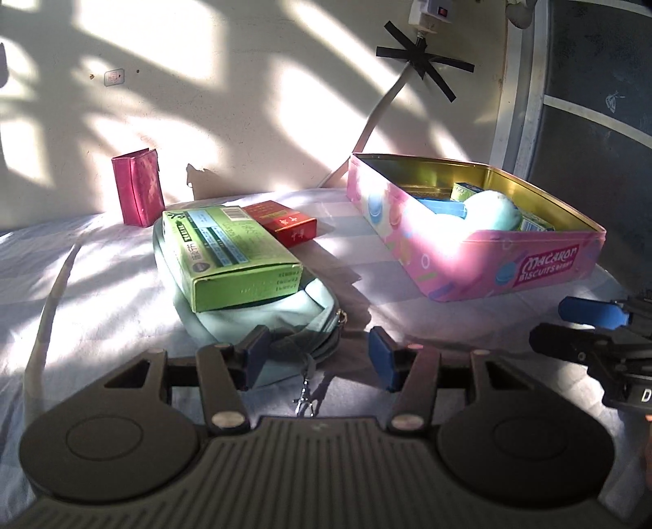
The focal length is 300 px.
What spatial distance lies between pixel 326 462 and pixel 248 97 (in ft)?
1.53

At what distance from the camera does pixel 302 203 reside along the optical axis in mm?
448

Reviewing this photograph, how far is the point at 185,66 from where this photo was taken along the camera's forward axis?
34.2 centimetres

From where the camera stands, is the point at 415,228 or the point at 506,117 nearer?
the point at 415,228

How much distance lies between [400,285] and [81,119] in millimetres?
499

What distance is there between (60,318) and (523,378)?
1.053 feet

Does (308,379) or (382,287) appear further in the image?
(382,287)

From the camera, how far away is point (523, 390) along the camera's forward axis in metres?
0.06

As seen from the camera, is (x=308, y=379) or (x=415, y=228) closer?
(x=308, y=379)

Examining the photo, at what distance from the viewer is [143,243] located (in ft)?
1.04

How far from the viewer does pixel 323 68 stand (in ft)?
1.34

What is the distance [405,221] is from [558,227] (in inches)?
12.14

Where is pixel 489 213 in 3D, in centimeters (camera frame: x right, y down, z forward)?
(15.8, -4.4, 24.6)

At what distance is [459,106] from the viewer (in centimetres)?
51.4

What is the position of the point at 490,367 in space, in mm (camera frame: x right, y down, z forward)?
(53, 33, 79)

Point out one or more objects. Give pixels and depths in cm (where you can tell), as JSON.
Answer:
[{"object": "green box", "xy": [232, 256], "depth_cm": 19.4}, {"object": "red pack", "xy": [285, 222], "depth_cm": 32.4}, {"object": "magenta box", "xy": [139, 187], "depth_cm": 33.6}, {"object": "light teal zip pouch", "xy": [265, 322]}, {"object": "teal plush toy", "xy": [493, 210], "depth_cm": 24.5}]

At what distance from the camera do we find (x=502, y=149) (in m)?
0.57

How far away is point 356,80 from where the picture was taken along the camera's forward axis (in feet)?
1.43
